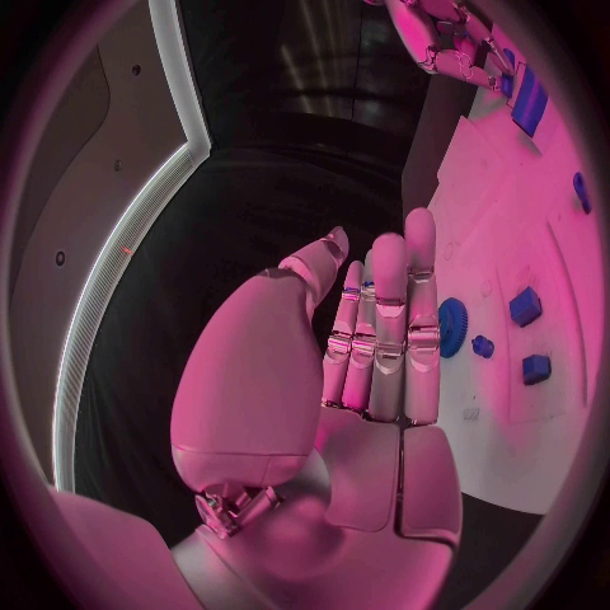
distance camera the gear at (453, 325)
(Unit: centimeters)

15.4

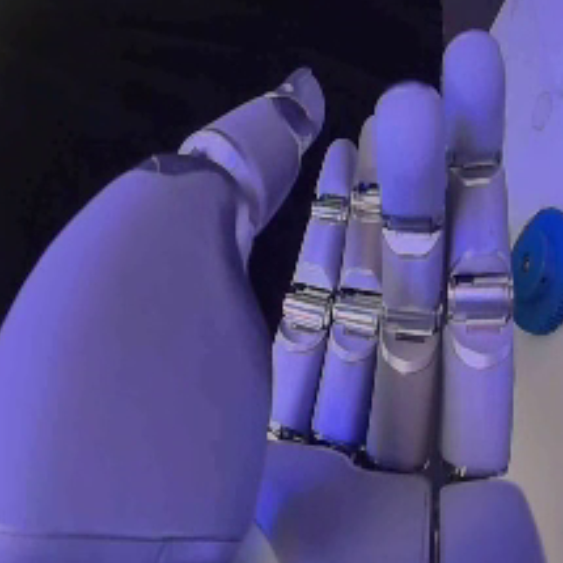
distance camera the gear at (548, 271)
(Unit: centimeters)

16.9

